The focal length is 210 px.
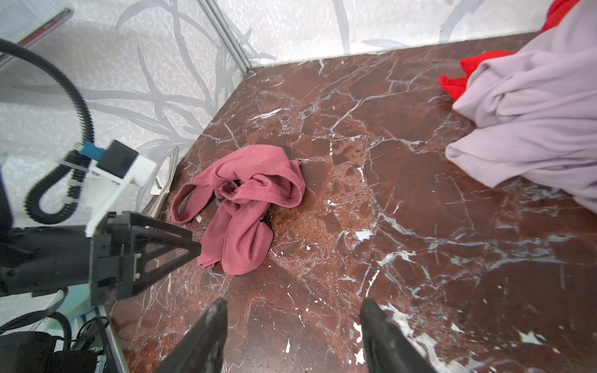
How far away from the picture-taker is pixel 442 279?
21.9 cm

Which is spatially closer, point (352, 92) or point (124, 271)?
point (124, 271)

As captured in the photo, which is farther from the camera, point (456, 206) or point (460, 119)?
point (460, 119)

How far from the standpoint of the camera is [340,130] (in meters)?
0.39

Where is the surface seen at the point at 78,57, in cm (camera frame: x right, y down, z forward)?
(-47.8, -27.6, 47.3)

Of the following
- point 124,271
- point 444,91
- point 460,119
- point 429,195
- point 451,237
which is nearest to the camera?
point 124,271

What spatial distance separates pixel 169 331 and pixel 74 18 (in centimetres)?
63.6

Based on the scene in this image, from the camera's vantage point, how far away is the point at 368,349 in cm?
8.5

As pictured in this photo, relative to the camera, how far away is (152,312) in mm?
373

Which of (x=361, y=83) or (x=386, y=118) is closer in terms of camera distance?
(x=386, y=118)

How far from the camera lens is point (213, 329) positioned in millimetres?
77

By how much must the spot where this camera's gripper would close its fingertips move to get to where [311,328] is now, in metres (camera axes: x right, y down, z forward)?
(0.026, 0.106, 0.157)

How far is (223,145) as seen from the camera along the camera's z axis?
0.55 metres

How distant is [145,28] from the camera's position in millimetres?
546

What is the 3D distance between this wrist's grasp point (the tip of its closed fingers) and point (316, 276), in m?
0.20

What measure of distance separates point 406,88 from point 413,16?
157 mm

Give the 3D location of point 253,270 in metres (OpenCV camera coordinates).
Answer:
(-0.058, 0.119, 0.324)

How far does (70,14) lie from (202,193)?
1.232 ft

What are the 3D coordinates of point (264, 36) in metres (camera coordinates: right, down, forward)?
(-0.080, -0.426, 0.630)

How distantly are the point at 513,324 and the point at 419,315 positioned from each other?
0.235 feet

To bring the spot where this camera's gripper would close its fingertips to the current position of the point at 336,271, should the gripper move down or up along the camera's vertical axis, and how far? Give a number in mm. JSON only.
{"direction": "down", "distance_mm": 50}

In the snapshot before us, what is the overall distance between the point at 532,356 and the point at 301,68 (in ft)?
1.99

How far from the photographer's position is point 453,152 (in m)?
0.26

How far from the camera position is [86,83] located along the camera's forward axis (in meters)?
0.49

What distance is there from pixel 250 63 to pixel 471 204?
29.86 inches

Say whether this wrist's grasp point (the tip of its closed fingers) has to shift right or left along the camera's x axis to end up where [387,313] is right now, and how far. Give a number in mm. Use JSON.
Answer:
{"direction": "right", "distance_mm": 105}

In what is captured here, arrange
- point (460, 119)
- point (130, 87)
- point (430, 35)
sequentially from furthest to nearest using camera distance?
1. point (130, 87)
2. point (430, 35)
3. point (460, 119)
